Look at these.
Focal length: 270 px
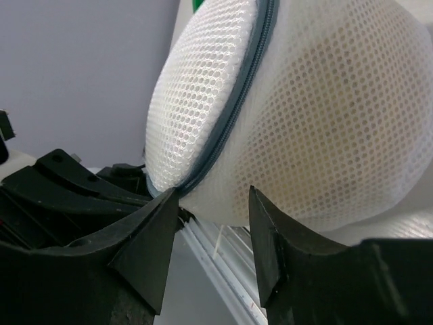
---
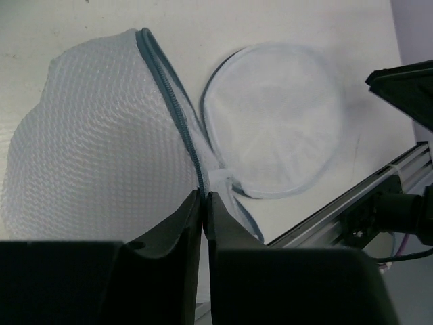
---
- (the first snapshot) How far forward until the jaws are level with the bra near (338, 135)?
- Around 19 mm to go.
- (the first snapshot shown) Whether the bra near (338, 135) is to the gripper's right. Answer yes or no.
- yes
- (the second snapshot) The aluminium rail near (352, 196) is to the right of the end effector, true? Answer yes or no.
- yes
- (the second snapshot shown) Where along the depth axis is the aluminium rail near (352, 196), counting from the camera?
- It's roughly 421 mm from the lens.
